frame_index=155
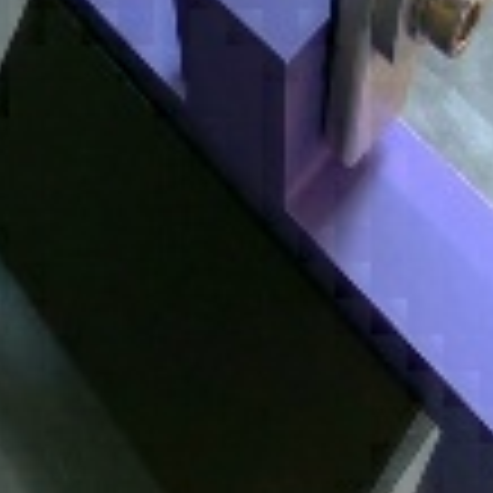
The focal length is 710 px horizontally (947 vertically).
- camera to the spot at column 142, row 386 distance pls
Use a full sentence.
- Relative to the camera, the spot at column 142, row 386 sits at a depth of 16.1 cm.
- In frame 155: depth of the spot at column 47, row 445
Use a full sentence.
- Looking through the camera, the spot at column 47, row 445 is about 14.5 cm away.
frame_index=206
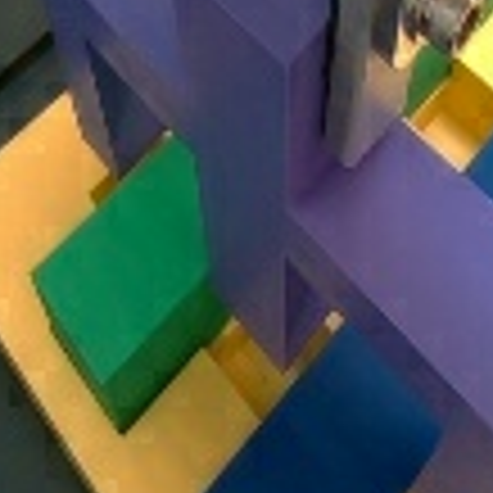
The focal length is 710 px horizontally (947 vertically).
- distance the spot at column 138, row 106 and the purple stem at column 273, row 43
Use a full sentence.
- The spot at column 138, row 106 and the purple stem at column 273, row 43 are 11.4 cm apart.
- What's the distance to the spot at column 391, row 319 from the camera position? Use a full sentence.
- The camera is separated from the spot at column 391, row 319 by 13.7 cm.
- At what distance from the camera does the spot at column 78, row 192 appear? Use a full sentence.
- The distance from the camera to the spot at column 78, row 192 is 26.0 cm.
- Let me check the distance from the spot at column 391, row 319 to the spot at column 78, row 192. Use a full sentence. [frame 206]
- Between the spot at column 391, row 319 and the spot at column 78, row 192, the distance is 15.4 cm.
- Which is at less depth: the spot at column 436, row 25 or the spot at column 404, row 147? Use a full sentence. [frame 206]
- In the depth comparison of the spot at column 436, row 25 and the spot at column 404, row 147, the closer one is the spot at column 436, row 25.
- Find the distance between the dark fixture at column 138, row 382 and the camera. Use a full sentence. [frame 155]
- The camera sees the dark fixture at column 138, row 382 at a depth of 16.2 cm.
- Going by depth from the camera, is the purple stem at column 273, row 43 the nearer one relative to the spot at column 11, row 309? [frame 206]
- yes
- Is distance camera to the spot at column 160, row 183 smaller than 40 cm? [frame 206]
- yes
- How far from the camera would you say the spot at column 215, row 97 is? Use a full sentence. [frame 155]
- The distance between the camera and the spot at column 215, row 97 comes out to 14.3 cm.
